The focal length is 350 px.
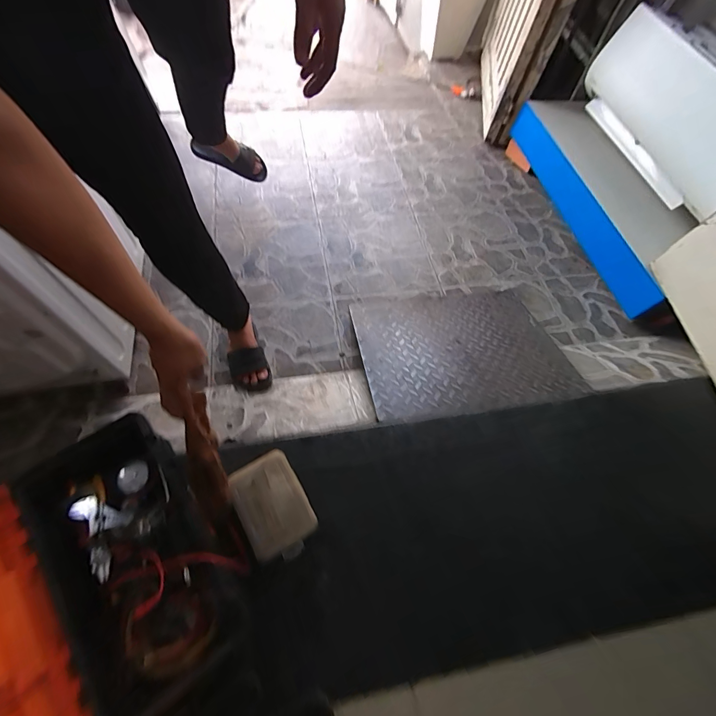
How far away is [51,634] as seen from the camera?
54.5 centimetres

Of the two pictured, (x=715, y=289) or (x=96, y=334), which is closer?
(x=96, y=334)

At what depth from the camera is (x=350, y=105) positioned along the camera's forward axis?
6.264 feet

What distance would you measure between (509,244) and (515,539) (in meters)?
1.105

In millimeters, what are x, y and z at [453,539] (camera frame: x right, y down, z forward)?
(203, 385, 749)

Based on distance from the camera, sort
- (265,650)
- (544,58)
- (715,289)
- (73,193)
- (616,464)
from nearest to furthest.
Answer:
(73,193) → (265,650) → (616,464) → (715,289) → (544,58)

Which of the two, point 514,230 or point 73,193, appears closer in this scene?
point 73,193

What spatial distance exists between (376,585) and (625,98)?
1866mm

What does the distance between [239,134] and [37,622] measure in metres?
1.816

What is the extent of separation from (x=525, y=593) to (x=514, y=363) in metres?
0.564

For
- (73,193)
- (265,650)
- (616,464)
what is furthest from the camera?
(616,464)

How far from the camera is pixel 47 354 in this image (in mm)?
792

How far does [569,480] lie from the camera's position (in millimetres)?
821

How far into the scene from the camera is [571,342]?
119.7 centimetres

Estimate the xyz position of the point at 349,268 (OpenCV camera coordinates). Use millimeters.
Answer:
(-30, -330, 1272)

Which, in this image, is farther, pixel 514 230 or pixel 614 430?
pixel 514 230

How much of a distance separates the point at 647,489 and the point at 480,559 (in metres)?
0.441

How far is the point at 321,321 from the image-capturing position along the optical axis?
1.149 meters

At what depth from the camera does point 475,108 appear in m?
1.837

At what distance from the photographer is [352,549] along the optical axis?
72.9 centimetres

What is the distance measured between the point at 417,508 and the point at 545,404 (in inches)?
17.57

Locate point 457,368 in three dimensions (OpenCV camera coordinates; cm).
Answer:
(28.6, 3.0, 100.6)

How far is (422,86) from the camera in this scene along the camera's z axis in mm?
2055
